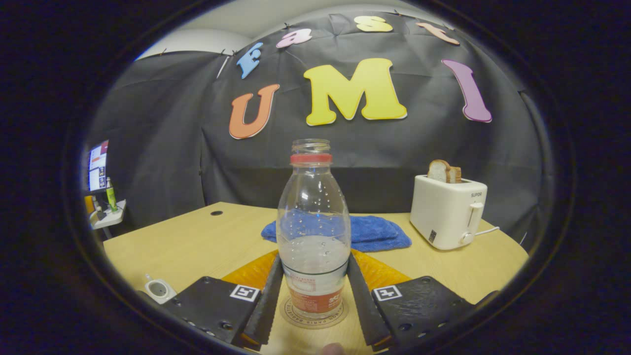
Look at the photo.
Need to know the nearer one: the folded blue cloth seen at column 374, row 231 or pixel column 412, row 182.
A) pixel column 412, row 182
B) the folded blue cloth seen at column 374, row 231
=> B
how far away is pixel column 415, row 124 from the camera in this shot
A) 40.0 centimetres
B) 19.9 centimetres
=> A
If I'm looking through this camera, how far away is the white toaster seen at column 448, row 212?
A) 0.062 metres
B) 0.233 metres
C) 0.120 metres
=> B
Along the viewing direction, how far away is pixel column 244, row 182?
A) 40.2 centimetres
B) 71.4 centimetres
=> B
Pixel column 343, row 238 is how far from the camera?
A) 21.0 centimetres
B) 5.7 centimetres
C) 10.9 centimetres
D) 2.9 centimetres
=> C
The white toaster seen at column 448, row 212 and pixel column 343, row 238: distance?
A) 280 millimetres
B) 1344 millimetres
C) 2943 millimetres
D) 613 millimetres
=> A
